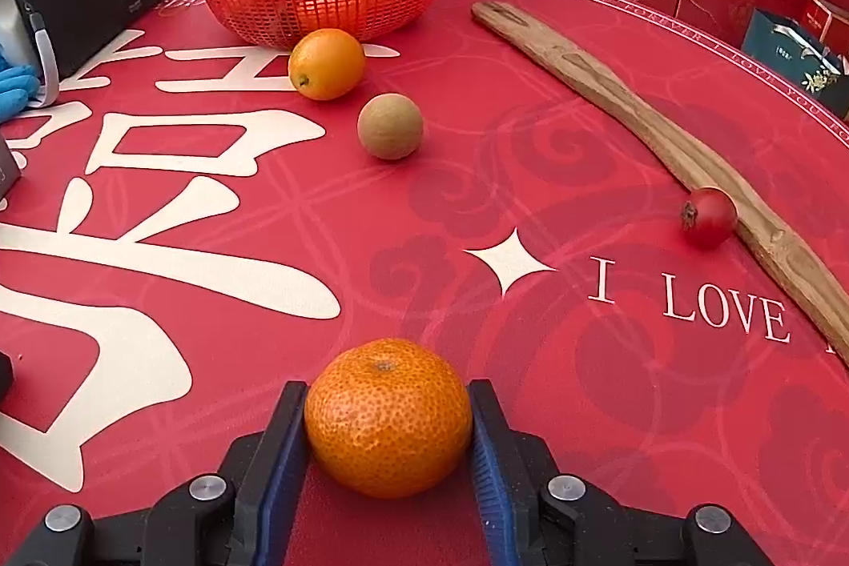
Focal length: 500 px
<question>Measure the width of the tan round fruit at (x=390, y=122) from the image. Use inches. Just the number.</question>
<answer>1.0</answer>
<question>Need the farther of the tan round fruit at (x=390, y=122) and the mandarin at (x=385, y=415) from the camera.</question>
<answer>tan round fruit</answer>
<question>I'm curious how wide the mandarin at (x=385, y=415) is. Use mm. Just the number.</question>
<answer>34</answer>
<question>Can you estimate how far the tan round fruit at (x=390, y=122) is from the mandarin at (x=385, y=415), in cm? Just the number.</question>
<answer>11.4</answer>
